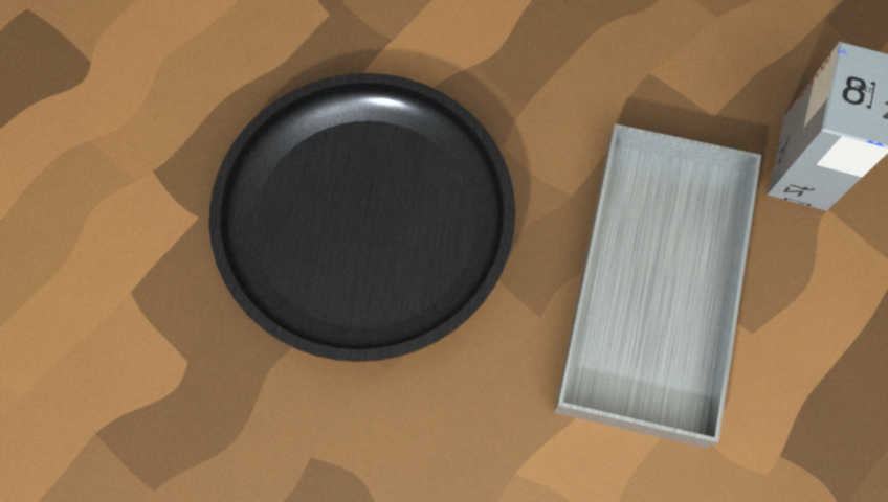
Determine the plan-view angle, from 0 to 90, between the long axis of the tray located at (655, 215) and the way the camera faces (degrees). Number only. 14
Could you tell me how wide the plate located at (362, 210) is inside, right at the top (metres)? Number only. 0.123
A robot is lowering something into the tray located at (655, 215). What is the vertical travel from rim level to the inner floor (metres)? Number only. 0.017
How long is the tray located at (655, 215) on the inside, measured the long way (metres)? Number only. 0.125
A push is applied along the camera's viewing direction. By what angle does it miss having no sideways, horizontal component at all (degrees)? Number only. 18
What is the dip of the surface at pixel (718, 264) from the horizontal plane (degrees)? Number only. 0
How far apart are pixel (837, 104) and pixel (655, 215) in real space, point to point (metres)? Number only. 0.093
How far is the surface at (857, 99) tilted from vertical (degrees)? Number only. 90
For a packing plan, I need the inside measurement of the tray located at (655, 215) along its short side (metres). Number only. 0.062
